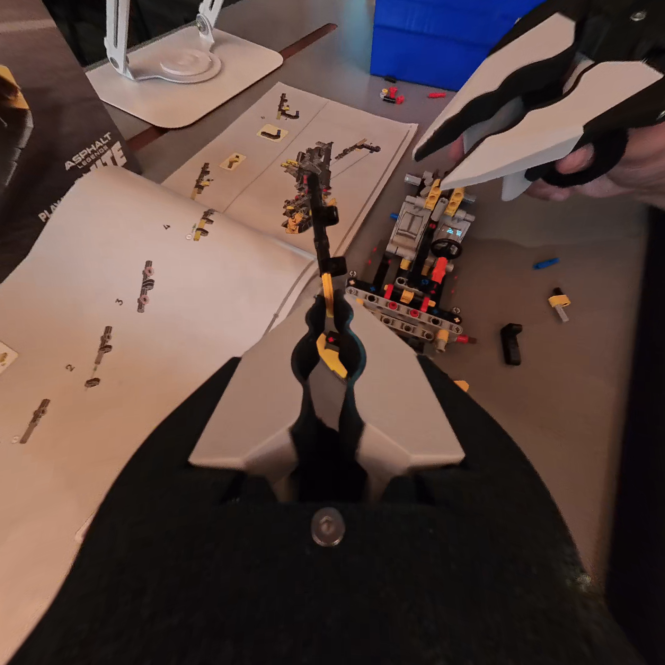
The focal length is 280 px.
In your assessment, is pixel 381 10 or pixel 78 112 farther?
pixel 381 10

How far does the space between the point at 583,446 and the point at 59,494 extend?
13.07 inches

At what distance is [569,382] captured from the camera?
0.213 meters

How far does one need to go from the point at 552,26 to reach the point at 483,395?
0.218 meters

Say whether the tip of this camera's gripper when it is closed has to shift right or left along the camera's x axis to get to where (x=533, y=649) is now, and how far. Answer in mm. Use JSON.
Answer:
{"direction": "right", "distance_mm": 27}

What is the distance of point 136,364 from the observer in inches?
7.52

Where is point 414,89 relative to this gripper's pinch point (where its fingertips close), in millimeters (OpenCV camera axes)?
(114, -322, 234)

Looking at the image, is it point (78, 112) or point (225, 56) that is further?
point (225, 56)

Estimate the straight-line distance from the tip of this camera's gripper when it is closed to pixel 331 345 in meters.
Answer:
0.044

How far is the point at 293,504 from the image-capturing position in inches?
2.07

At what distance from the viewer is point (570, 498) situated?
0.586 ft

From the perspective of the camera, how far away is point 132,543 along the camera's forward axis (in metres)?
0.051

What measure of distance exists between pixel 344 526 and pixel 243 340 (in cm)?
15.4

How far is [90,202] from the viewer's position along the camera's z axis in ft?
0.669

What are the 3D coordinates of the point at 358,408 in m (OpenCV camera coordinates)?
(0.007, 0.021, 0.077)

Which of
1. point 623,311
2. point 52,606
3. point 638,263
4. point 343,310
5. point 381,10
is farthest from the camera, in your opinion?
point 381,10

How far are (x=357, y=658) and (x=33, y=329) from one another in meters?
0.269

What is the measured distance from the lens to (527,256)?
0.873 feet

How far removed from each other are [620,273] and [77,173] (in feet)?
1.602

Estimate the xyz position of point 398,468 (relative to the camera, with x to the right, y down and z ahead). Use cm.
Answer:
(1.5, 3.2, 6.5)

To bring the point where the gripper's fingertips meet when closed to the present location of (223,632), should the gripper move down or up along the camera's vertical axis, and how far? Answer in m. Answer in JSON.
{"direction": "down", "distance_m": 0.056}

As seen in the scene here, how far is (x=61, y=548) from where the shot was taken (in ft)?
0.492

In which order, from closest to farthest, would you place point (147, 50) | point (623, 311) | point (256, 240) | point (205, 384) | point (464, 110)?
point (205, 384) < point (464, 110) < point (256, 240) < point (623, 311) < point (147, 50)

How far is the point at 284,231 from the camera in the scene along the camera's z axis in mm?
251

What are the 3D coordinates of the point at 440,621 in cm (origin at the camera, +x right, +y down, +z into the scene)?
(1.5, 4.1, 4.0)

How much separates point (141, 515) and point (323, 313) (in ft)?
0.311

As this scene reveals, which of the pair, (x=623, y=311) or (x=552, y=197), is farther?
(x=623, y=311)
